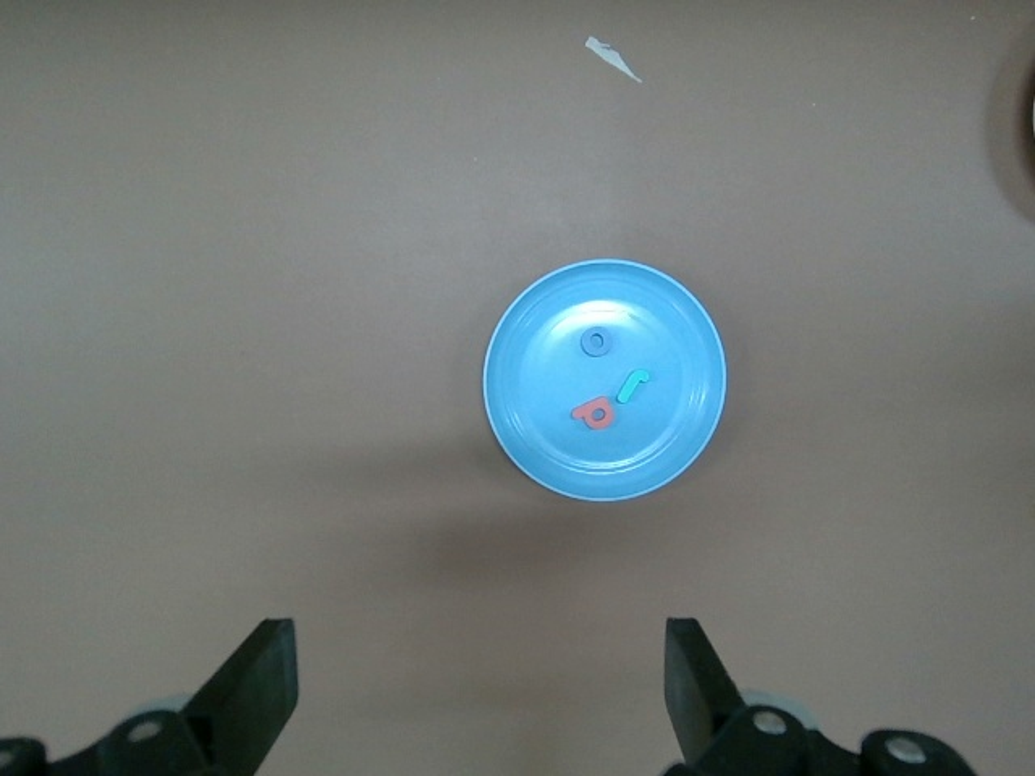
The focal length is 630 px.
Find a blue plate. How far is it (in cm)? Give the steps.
Pixel: (605, 362)
Endpoints: (484, 379), (725, 379)
Span in the image = 725 - 484 = 241 px
Actual span: about 19.7 cm
Depth = focal length * actual span / span in the image = 630 * 19.7 / 241 = 51.5 cm
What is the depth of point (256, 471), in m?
0.534
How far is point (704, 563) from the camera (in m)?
0.553
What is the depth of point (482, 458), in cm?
53.7
